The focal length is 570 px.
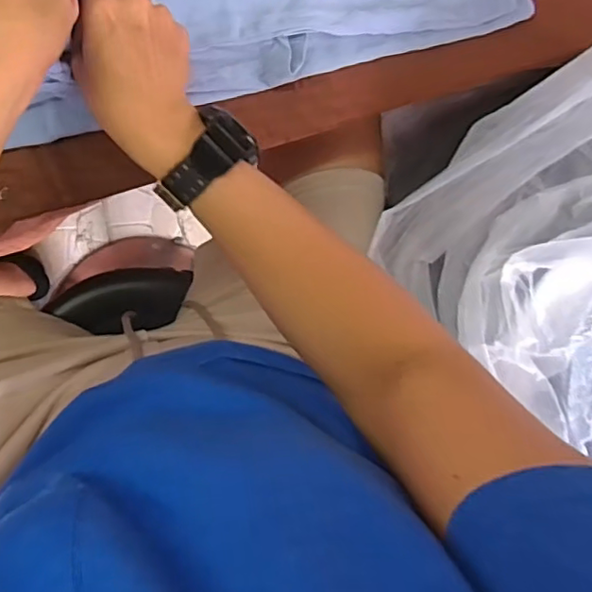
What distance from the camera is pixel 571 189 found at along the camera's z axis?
1.516 ft

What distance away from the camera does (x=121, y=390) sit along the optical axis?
43.7 centimetres

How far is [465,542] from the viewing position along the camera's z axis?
0.901 ft

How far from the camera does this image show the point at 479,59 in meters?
0.501

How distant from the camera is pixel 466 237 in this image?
50.1cm

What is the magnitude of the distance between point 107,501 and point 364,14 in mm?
408

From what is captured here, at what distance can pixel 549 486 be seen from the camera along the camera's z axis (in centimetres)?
26.8

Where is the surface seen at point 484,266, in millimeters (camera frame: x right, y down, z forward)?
(119, -27, 434)

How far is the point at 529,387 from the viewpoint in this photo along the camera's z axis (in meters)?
0.433

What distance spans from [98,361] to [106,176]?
0.544 ft

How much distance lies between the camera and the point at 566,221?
18.33 inches

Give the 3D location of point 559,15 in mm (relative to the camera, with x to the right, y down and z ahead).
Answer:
(216, -244, 513)

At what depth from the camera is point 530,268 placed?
416mm

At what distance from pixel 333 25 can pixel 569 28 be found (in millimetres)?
201

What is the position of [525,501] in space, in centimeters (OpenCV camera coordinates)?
(7.9, 7.2, 26.8)
